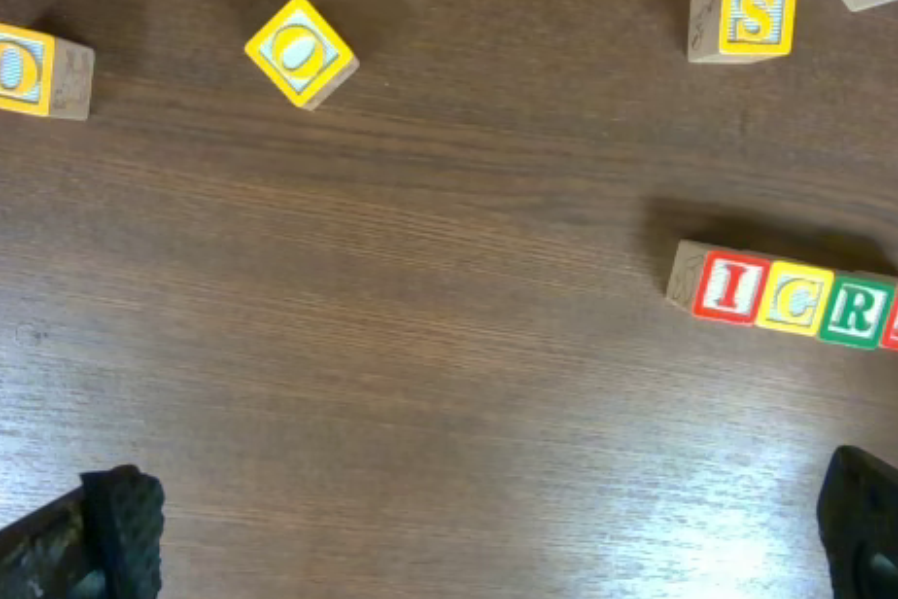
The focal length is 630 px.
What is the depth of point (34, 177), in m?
0.267
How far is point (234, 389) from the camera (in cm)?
29.4
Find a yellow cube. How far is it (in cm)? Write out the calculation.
Location: (801, 284)
Edge pixels: (786, 332), (804, 266)
Size in pixels = √((804 - 786)² + (332 - 266)²) = 68 px
Real size ≈ 3.0 cm
Distance from the camera = focal length × real size / size in pixels = 630 × 3.0 / 68 = 27.8 cm
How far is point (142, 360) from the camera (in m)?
0.287
